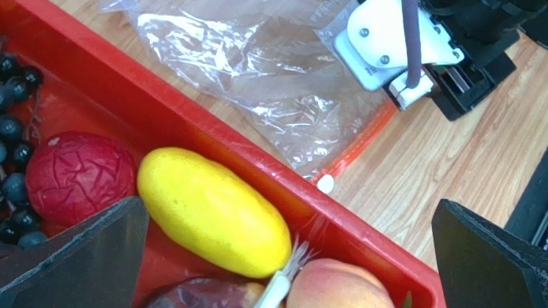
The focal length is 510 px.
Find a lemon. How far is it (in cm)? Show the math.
Location: (212, 214)
Edges: (139, 169), (289, 256)
Span in the image = √((289 − 139)² + (256 − 169)²) = 173 px
Real span ≈ 11.4 cm
Depth = focal length × real span ÷ span in the image = 510 × 11.4 ÷ 173 = 33.6 cm
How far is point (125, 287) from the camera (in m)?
0.132
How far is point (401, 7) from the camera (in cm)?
28.1
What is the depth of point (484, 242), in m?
0.111
